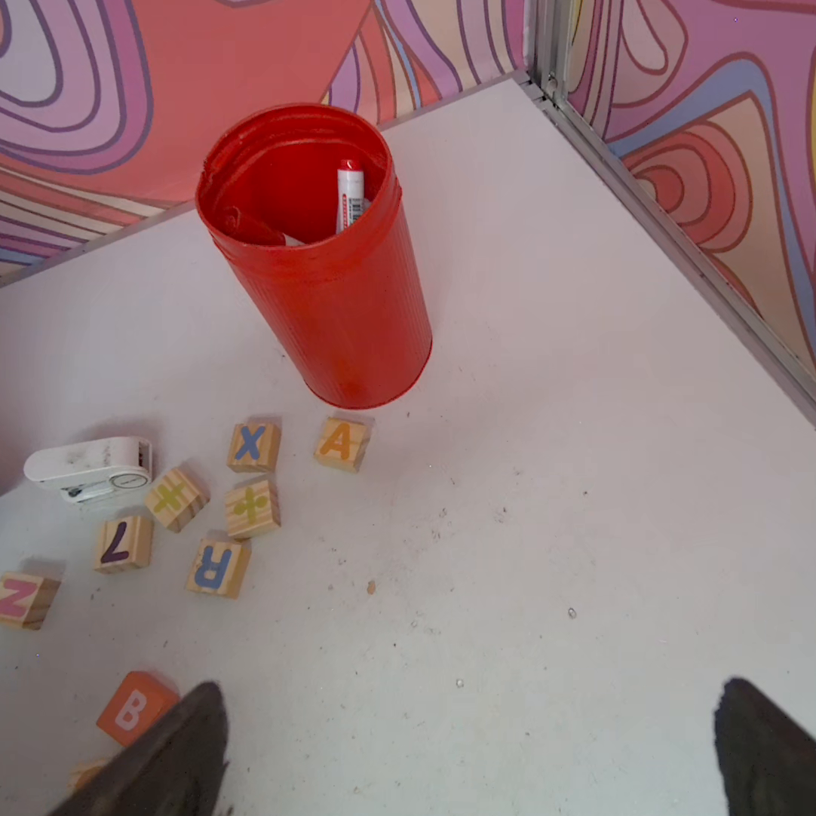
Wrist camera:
(1) Moving leftward in the image from the red cup, is the gripper heading away from or toward the division-sign block near <20, 601>?
Solution: toward
(2) To swap the places of the division-sign block near <20, 601> and the red cup, which way in the image must the red cup move, right or left?
Solution: left
